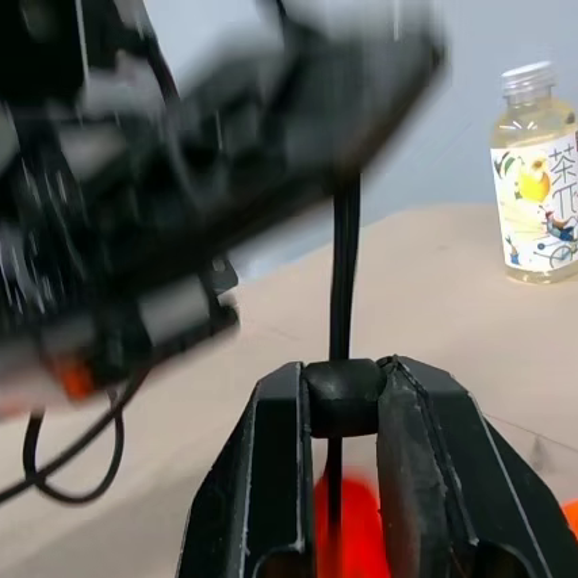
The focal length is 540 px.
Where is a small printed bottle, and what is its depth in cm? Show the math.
Position in the image: (535, 136)
Opposite edges: (530, 66), (545, 282)
Span in the image = sqrt((545 - 530)**2 + (282 - 66)**2) = 217 px
Actual span ~ 17.1 cm
Distance = focal length * actual span / span in the image = 540 * 17.1 / 217 = 42.6 cm
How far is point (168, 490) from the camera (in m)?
0.336
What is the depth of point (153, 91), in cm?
15.1
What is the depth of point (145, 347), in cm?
11.8
